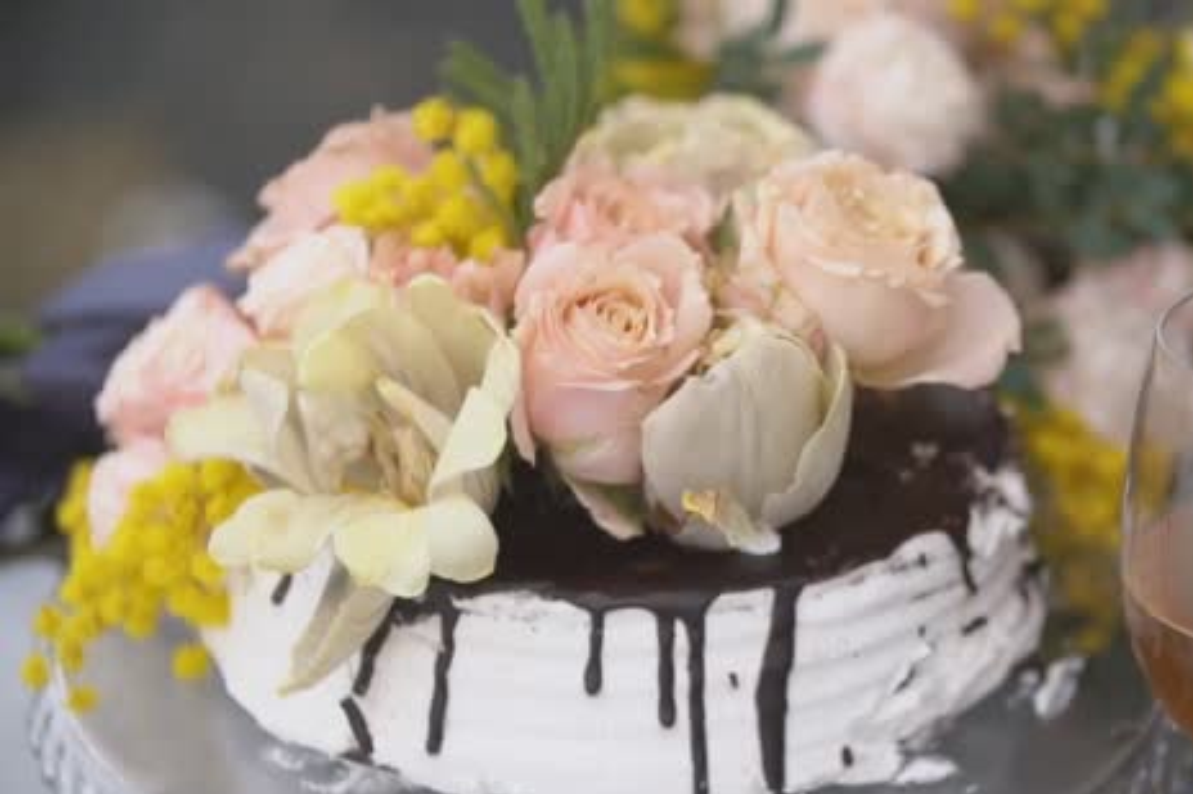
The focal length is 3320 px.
* **dist the peach rose at (875,271) to the cake at (685,638):** 4.0 in
* **3D distance between the spot at (250,432) and the spot at (592,335):** 3.5 in
* **estimated depth of the peach rose at (875,271):** 32.0 in
